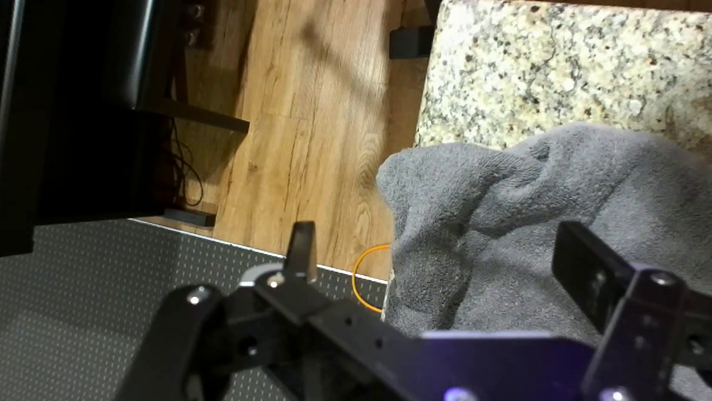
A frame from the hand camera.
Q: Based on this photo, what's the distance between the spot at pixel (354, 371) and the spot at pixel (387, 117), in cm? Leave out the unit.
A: 128.3
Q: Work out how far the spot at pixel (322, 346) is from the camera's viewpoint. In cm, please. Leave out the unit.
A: 8.9
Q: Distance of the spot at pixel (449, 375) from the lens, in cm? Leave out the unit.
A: 7.4
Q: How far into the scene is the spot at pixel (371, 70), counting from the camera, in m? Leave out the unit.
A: 1.341
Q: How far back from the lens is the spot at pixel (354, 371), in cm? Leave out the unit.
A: 8.2
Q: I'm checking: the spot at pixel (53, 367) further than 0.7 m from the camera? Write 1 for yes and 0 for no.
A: 1
